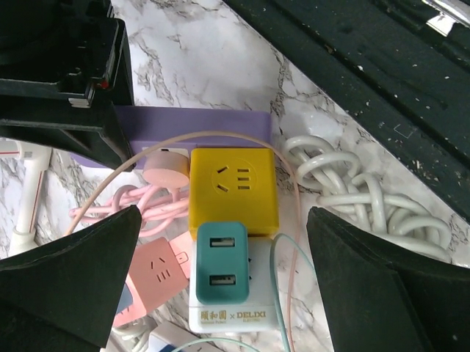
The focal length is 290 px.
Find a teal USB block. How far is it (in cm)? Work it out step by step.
Position in the image: (222, 276)
Endpoints: (222, 222), (222, 303)
Apparent size = 303 - 222 = 81 px
True size ≈ 4.0 cm
Depth = focal length × true size / apparent size = 290 × 4.0 / 81 = 14.3 cm
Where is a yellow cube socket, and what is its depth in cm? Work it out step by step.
Position in the image: (232, 180)
Endpoints: (190, 193), (276, 193)
Apparent size = 276 - 190 = 86 px
True size ≈ 5.7 cm
Depth = focal length × true size / apparent size = 290 × 5.7 / 86 = 19.2 cm
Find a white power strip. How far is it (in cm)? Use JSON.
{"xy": [169, 336], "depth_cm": 33.6}
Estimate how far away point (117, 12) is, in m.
0.355
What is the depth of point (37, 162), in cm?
44.9
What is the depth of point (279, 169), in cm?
26.6
